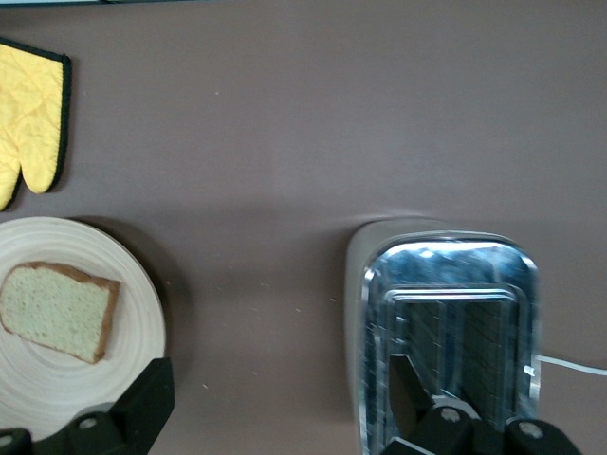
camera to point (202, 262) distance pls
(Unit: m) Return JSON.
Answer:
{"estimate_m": 0.497}
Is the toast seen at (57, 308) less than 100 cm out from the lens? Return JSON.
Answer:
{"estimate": true}
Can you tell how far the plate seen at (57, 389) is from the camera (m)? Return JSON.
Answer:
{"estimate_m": 0.503}
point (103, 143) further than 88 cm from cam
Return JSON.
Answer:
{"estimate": false}
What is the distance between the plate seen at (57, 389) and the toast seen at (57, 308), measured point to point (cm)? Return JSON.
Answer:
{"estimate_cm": 12.2}
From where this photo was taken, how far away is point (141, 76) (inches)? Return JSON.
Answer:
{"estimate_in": 18.7}
